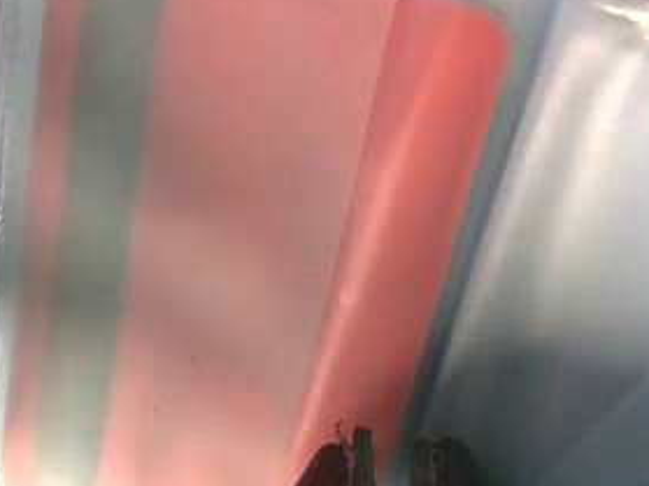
> Estimate, in the real 3D scene, the distance from the point at (368, 38) to the point at (108, 147). In centimetres, please. Answer in JSON.
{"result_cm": 3.9}
> does the point at (108, 147) exceed 6.4 centimetres in distance from the camera
Answer in JSON.
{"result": true}
> If I drew a straight line from the point at (291, 84) to the point at (408, 415), how long would it be? In centimetres, please. Answer in JSON.
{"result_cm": 3.5}
> Of the two, the point at (533, 131) and the point at (215, 333), which is closest to the camera? Answer in JSON.
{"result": "point at (533, 131)"}
